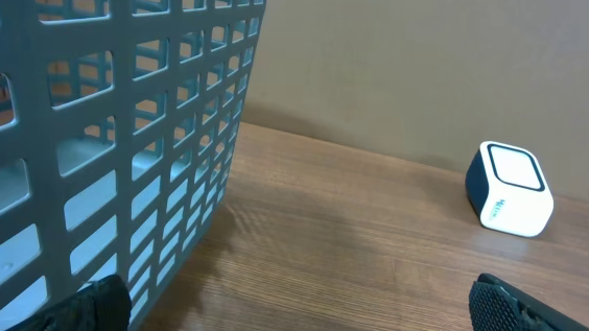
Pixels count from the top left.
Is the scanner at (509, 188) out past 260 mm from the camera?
yes
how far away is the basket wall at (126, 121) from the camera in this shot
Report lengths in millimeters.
131 mm
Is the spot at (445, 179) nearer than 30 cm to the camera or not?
no
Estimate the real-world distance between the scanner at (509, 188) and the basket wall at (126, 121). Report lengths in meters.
0.471 m
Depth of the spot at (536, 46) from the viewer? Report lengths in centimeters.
50.5 cm
